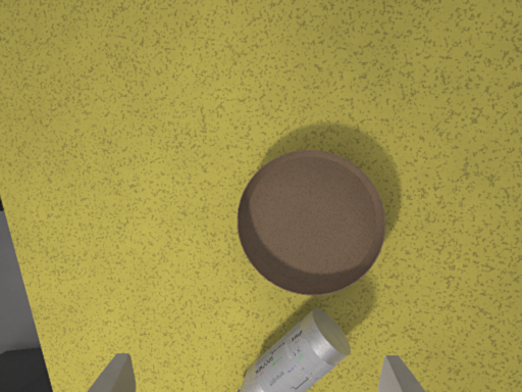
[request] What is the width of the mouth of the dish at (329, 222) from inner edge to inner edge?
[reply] ~0.131 m.
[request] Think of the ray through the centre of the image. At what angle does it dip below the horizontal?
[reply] ~76°.
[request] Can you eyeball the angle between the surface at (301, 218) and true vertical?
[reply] ~90°.
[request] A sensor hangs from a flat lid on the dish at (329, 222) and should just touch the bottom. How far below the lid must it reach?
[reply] ~0.016 m.
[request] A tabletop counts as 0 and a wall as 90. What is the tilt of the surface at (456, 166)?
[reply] ~0°.
